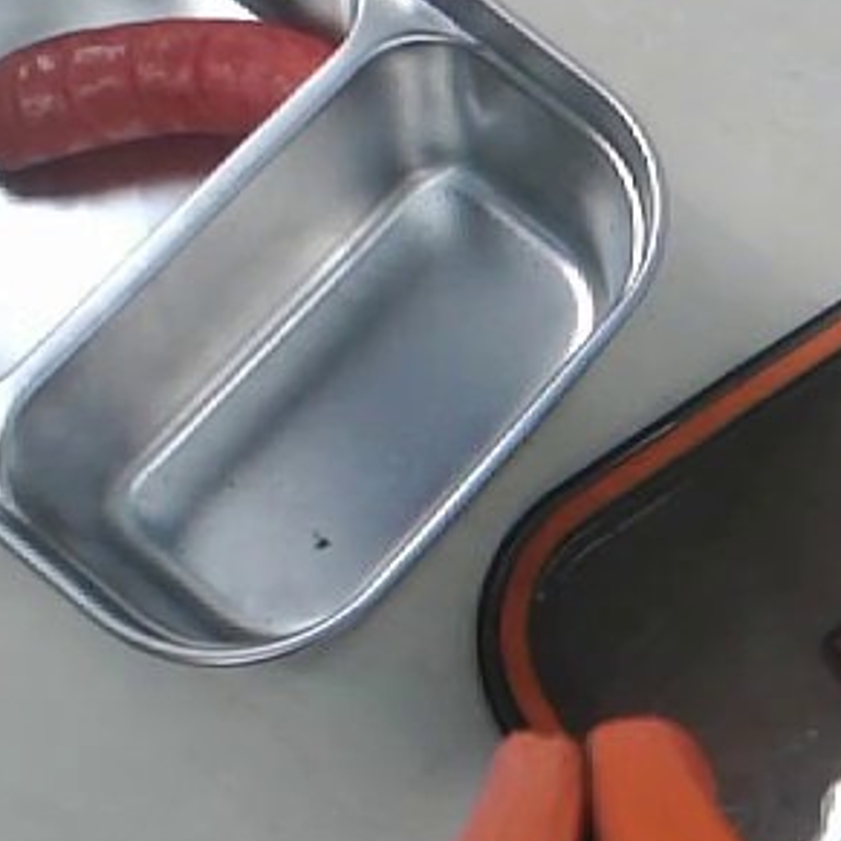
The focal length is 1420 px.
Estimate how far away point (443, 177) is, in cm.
37.2
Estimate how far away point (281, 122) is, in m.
0.318
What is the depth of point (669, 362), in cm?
36.0
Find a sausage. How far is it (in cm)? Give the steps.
Location: (96, 88)
Edges: (135, 25), (152, 136)
Size in pixels = √((152 − 135)² + (136 − 25)²) = 112 px
True size ≈ 2.7 cm
Distance = focal length × true size ÷ size in pixels = 1420 × 2.7 ÷ 112 = 34.2 cm
